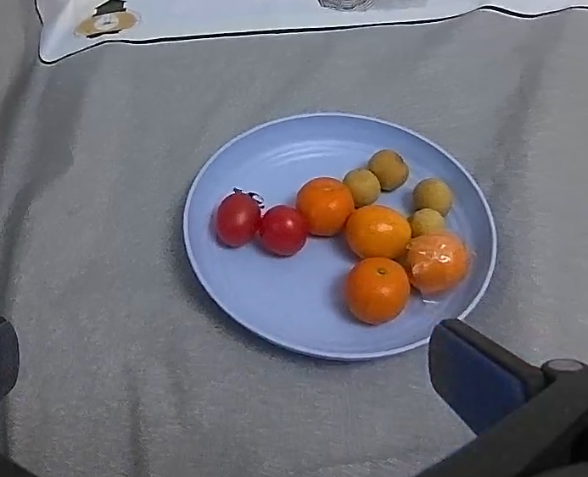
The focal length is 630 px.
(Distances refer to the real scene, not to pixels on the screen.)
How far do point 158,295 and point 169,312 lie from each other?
14 mm

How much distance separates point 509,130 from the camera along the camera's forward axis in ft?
1.57

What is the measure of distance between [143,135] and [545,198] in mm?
303

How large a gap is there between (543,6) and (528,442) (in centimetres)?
62.3

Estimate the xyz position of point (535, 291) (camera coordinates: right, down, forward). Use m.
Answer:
(0.156, 0.036, 0.385)

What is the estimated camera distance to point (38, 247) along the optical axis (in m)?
0.39

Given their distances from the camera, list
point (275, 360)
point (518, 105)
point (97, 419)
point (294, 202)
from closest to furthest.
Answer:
point (97, 419) → point (275, 360) → point (294, 202) → point (518, 105)

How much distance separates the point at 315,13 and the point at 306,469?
0.43 m

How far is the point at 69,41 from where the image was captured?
0.55 m

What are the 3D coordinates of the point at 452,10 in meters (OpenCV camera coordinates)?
(0.161, -0.221, 0.581)

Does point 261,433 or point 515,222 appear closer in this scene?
point 261,433

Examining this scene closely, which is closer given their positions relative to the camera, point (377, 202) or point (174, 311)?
point (174, 311)

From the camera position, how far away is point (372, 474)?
317mm

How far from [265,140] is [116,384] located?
0.662ft

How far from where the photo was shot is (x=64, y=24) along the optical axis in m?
0.57

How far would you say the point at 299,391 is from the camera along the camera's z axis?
34.5cm

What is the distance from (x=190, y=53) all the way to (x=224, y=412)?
13.07 inches

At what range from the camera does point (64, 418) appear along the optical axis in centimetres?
32.0

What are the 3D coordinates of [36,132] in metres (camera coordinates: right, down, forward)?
(-0.204, -0.082, 0.466)

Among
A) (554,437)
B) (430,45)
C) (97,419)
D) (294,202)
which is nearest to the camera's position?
(554,437)

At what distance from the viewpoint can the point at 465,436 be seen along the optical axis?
33.0cm

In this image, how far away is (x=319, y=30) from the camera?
56.3 cm
